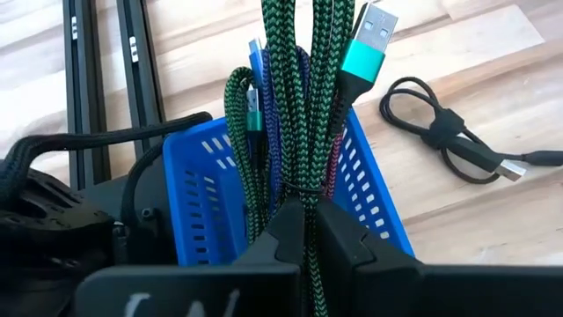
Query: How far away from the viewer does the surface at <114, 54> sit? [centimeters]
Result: 28.4 cm
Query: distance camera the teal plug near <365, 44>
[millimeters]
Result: 96 mm
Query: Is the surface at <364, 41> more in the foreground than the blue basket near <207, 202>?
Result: yes
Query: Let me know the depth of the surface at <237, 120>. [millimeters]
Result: 119 mm
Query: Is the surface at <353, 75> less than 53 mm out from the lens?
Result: no
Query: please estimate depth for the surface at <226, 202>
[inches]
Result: 8.7 in
